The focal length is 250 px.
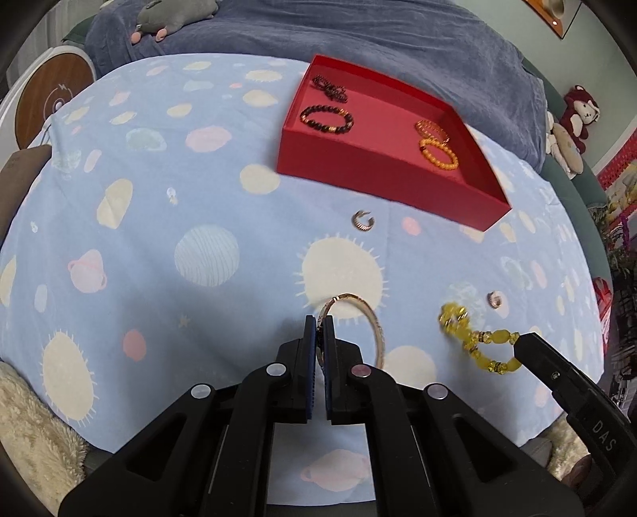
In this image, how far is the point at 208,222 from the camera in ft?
0.54

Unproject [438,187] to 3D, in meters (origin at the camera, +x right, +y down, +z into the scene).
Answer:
(0.106, -0.063, 0.193)

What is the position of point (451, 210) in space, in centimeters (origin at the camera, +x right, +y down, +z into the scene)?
(13.3, -4.8, 21.7)

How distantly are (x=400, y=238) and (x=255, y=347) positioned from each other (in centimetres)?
14.3

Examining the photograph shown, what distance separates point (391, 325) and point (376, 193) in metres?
0.12

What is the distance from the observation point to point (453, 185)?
18.8 centimetres

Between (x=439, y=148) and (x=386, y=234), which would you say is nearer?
(x=386, y=234)

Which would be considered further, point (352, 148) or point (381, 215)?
point (381, 215)

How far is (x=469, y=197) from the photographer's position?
0.20 meters

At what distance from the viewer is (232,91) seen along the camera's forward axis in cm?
25.7

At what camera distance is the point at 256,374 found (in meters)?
0.08

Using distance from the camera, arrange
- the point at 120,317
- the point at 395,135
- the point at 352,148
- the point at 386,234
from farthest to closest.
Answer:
the point at 395,135
the point at 386,234
the point at 352,148
the point at 120,317

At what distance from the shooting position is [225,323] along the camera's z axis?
0.448 feet

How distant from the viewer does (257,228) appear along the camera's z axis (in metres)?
0.17

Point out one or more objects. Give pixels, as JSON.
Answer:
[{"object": "gold bangle", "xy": [368, 322]}]

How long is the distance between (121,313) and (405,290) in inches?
8.04

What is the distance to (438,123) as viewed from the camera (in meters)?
0.34

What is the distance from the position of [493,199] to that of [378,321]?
169 millimetres
